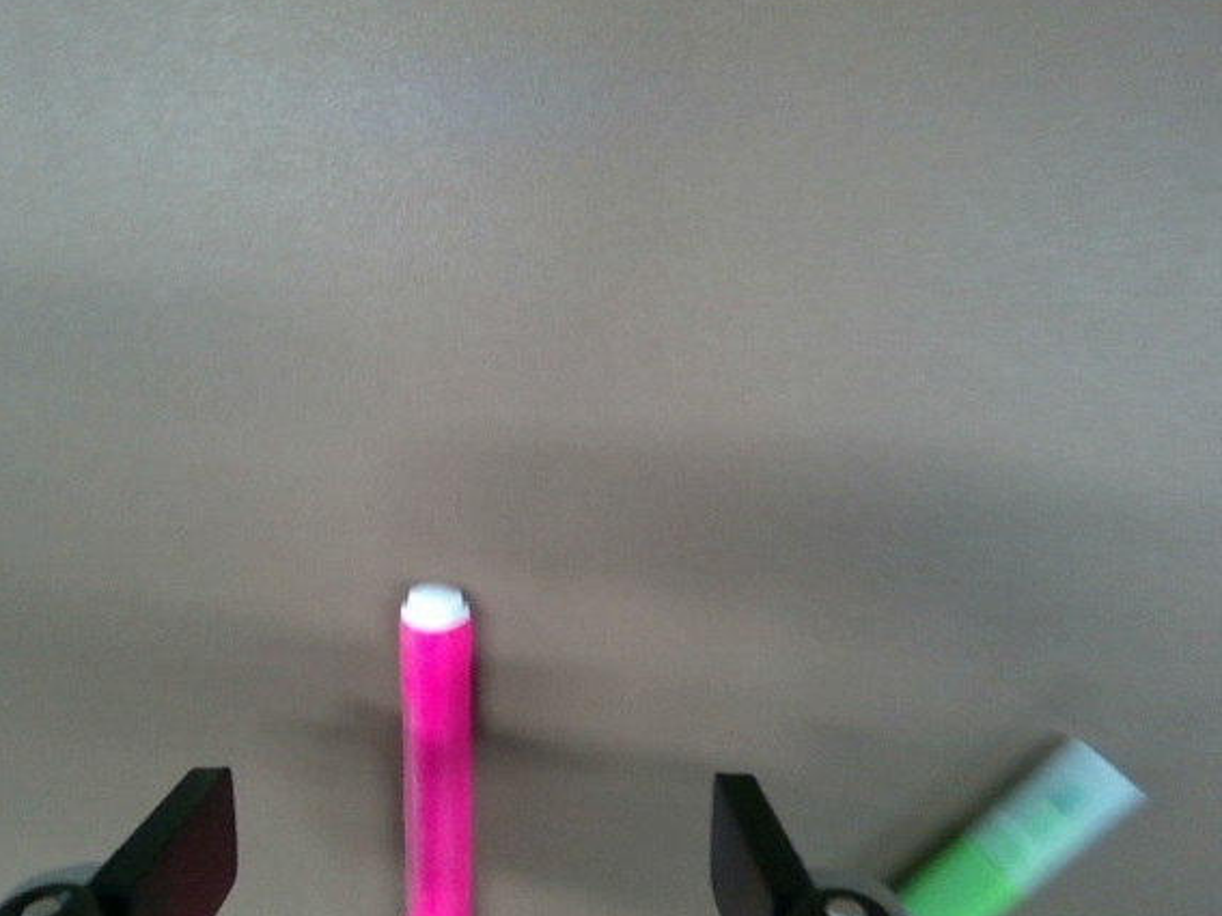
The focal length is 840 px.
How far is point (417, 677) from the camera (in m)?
0.185
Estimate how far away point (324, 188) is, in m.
0.173
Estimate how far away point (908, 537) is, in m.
0.184
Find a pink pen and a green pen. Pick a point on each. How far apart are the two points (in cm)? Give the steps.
Pink pen: at (436, 802), depth ≈ 19.2 cm
Green pen: at (1018, 843), depth ≈ 18.9 cm
Gap in the image plane ≈ 13.4 cm
Depth gap = 19.2 - 18.9 = 0.3 cm
Straight-line distance = sqrt(gap in the image plane^2 + depth gap^2) = sqrt(13.4^2 + 0.3^2) = 13.4 cm
